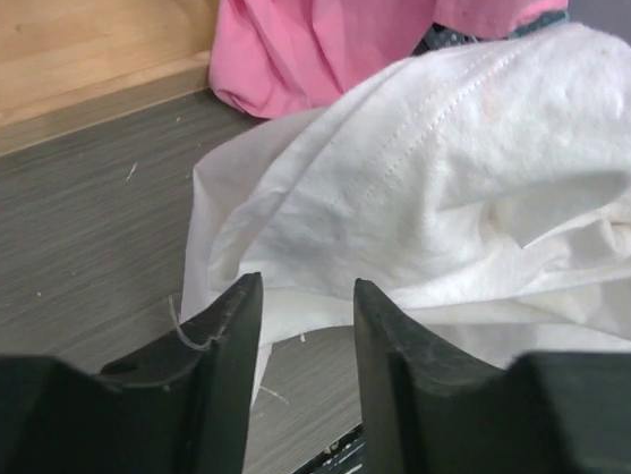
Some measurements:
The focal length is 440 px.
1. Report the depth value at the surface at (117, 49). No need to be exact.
Roughly 21 in
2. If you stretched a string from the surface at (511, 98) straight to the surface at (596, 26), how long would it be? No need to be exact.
Roughly 30 in
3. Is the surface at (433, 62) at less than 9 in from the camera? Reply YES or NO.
YES
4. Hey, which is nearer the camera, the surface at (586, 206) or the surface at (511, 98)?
The surface at (511, 98)
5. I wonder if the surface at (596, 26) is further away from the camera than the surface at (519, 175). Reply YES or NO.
YES
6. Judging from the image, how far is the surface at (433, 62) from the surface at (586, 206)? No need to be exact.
Roughly 3 in
